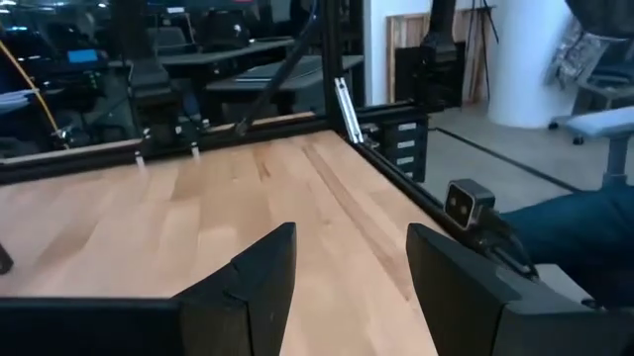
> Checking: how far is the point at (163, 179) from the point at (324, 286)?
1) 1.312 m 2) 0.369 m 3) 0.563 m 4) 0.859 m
2
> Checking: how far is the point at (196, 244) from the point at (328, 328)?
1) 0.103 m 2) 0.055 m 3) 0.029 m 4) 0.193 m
4
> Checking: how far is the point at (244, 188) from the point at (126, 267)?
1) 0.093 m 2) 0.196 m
2
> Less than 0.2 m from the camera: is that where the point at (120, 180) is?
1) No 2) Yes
1
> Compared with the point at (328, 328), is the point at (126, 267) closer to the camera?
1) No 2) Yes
1
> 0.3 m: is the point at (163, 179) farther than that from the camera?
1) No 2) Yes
2
